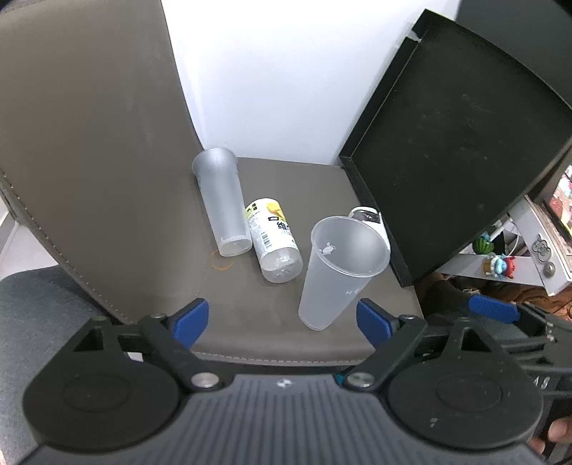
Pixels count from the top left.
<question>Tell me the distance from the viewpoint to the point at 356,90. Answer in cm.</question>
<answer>46.9 cm</answer>
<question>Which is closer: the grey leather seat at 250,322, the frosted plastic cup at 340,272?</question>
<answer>the frosted plastic cup</answer>
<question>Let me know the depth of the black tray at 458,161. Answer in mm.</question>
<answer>336 mm</answer>
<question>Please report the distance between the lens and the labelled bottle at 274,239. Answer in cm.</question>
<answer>37.5 cm</answer>
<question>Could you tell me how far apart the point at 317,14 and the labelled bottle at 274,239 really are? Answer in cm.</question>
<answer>38.4 cm</answer>
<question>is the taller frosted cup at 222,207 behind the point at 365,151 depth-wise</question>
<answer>nope</answer>
